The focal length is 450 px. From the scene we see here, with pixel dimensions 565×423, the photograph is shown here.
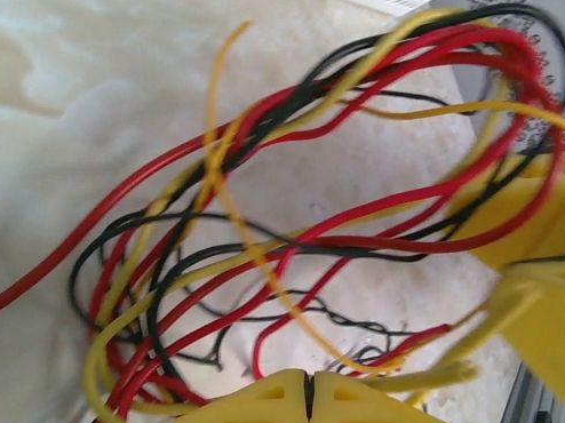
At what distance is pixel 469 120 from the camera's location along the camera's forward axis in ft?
1.931

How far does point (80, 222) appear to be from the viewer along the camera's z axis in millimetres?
135

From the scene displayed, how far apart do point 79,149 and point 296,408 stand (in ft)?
0.370

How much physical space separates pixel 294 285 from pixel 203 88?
0.319 feet

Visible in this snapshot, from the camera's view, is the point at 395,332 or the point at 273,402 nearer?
the point at 273,402

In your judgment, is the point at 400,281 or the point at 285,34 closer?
the point at 285,34

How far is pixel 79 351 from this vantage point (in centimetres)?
12.7

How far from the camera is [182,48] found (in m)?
0.199

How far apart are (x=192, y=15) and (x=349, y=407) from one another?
0.192m

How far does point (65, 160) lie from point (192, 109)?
0.064 meters

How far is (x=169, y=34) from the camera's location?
195mm

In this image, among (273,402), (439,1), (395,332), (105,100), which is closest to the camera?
(273,402)

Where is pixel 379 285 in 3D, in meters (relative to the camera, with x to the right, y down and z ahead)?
(0.059, 0.045, 0.271)

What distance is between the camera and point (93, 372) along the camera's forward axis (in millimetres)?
123

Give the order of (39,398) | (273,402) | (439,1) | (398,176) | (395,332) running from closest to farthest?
(273,402) → (39,398) → (395,332) → (398,176) → (439,1)

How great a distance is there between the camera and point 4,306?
115 mm

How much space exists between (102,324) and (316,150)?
16.3cm

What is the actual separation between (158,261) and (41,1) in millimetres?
95

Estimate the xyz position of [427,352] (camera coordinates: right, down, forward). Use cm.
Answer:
(9.7, 9.5, 29.3)

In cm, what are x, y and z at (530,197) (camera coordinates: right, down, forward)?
(7.2, -0.4, 12.7)

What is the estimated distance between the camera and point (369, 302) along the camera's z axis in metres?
0.256

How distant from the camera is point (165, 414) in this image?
0.416 feet

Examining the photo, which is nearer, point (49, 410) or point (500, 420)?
point (49, 410)
